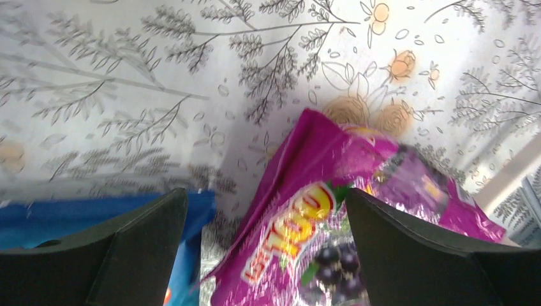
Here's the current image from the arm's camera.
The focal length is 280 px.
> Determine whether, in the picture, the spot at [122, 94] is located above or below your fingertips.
Above.
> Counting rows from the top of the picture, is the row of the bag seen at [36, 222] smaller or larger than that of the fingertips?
Larger.
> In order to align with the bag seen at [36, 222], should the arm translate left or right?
Left.
